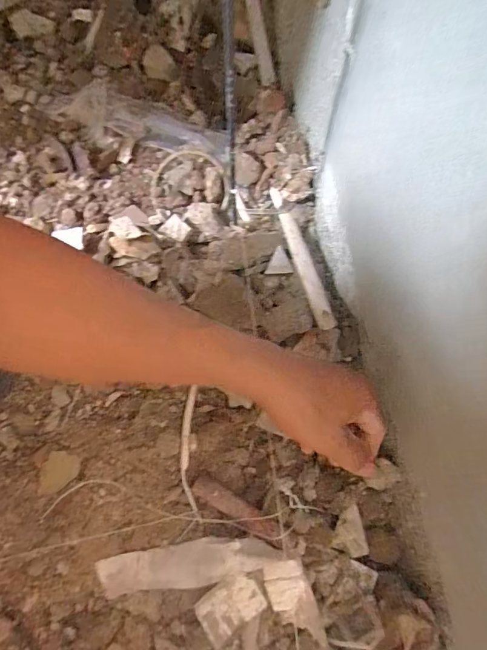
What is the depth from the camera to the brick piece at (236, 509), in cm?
37.2
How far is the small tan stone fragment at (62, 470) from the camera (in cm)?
39.6
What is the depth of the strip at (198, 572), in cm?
35.9
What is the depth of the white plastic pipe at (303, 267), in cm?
46.4
